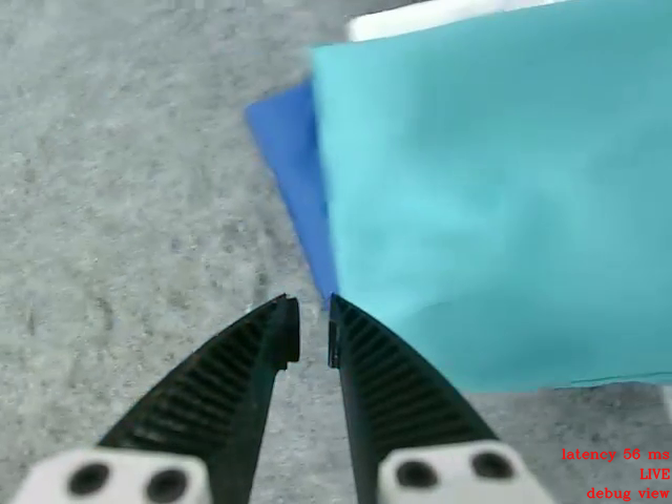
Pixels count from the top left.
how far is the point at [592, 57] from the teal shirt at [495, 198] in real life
5.8 cm.
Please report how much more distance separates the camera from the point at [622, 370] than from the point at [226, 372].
7.4 cm.
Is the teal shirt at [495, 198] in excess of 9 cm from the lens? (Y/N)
Y.
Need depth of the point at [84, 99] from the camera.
23.7 cm.
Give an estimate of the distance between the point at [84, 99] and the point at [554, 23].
21.2 cm.
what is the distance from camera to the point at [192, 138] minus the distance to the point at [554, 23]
6.9 cm.
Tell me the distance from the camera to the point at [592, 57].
16.8 cm.
